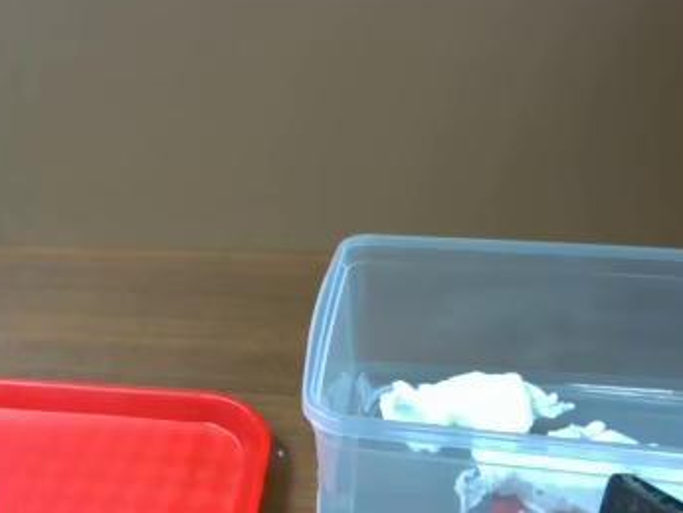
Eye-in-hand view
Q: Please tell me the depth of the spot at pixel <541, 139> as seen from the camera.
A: 0.575 m
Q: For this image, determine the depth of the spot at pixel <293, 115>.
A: 0.574 m
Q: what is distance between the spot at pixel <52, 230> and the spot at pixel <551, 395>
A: 0.493 m
